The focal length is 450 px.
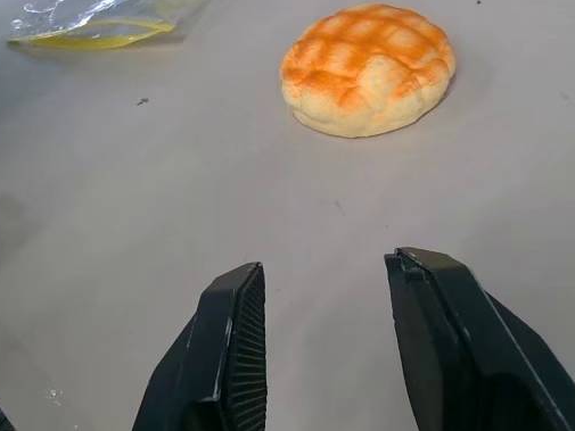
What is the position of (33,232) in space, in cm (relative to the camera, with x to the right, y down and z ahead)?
(-14.7, 1.0, 25.9)

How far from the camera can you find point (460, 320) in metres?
0.06

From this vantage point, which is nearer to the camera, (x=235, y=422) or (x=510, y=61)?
(x=235, y=422)

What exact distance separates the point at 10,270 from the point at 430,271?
0.801ft

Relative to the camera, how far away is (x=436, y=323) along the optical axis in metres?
0.07

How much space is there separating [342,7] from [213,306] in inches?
12.47

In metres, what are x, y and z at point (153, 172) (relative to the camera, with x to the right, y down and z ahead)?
(-0.079, -0.025, 0.266)

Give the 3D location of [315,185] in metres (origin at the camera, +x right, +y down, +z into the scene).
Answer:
(0.014, -0.015, 0.225)

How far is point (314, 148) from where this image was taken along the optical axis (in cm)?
24.4

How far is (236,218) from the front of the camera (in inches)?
8.78

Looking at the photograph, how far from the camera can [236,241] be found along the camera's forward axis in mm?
213

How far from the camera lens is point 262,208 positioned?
0.733 ft

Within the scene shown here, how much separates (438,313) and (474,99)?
198 millimetres

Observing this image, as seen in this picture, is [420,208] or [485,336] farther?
[420,208]

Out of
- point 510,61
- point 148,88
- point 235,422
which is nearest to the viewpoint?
point 235,422

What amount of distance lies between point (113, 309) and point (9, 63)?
33.8cm

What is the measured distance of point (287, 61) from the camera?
0.27 metres

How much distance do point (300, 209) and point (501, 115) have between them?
11.0 centimetres

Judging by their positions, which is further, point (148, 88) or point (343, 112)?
point (148, 88)

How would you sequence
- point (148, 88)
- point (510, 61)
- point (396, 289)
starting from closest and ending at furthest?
point (396, 289)
point (510, 61)
point (148, 88)

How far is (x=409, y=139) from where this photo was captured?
23.0 cm

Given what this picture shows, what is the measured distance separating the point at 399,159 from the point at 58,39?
0.36 m

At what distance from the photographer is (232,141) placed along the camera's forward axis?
26.6cm
